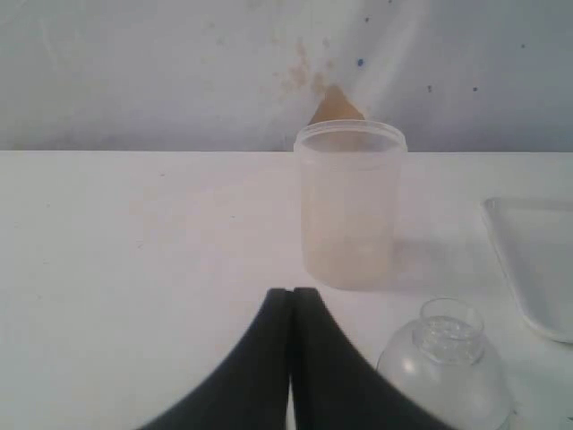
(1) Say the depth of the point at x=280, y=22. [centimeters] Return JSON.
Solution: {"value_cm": 68.3}
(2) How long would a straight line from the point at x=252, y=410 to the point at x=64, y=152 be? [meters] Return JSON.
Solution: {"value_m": 0.782}
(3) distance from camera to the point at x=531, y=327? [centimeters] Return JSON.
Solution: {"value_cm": 35.5}
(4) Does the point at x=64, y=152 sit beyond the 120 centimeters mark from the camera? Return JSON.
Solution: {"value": false}
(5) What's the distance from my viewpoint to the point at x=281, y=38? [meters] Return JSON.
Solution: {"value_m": 0.694}
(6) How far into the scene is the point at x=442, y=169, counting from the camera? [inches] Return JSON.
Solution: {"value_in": 25.2}
